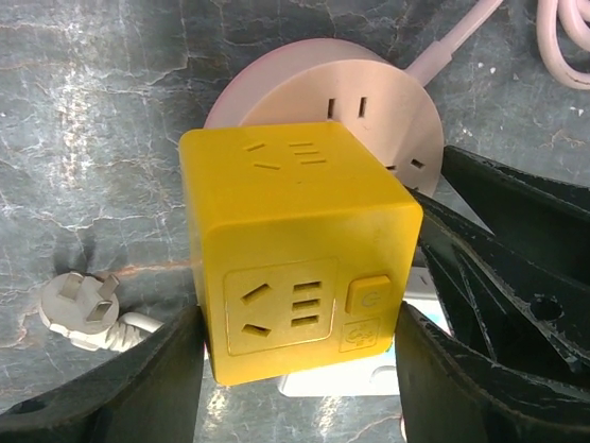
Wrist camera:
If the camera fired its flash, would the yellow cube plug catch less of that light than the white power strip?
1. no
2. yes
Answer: 1
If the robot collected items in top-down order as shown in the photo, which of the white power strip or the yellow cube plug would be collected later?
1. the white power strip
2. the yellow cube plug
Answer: 1
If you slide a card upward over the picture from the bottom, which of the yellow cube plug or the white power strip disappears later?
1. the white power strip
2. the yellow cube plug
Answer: 2
